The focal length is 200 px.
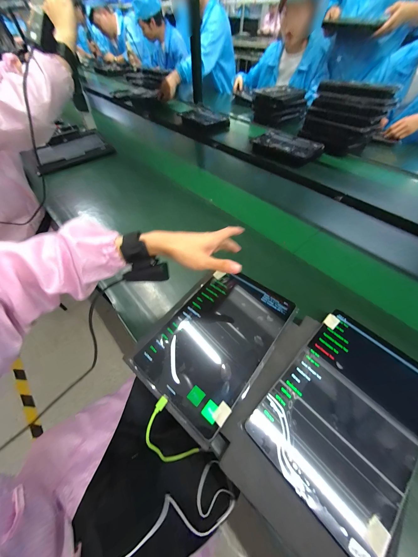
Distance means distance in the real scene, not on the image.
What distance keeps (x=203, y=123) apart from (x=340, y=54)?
0.799 meters

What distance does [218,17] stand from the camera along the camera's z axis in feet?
3.883

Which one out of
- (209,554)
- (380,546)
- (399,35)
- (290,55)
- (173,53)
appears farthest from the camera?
(173,53)

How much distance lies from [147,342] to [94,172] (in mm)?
798

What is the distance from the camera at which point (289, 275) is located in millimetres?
517

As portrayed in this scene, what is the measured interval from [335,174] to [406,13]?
30.98 inches

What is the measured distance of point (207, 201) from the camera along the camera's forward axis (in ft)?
2.047

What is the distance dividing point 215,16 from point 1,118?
62.25 inches

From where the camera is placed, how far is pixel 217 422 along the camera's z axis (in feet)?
0.875

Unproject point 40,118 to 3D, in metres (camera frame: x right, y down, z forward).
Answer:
(-0.376, -0.357, 0.441)

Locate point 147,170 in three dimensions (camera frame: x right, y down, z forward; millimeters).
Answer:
(-282, -494, 905)

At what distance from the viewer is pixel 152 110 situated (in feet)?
4.330

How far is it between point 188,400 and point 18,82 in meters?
0.705

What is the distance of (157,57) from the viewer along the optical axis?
5.818 ft

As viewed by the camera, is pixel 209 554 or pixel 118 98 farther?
pixel 118 98

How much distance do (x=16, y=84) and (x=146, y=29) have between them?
195.1 cm

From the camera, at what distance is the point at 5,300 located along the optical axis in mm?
242

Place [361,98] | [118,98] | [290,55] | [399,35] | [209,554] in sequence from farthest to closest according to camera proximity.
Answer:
[118,98] → [290,55] → [399,35] → [361,98] → [209,554]

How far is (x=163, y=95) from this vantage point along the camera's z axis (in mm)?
1189

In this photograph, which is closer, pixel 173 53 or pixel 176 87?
pixel 176 87

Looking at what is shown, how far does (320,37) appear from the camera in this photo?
3.318 feet

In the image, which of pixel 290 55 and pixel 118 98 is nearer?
pixel 290 55

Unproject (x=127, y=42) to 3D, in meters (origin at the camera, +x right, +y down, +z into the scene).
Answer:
(-0.727, -2.104, 1.761)
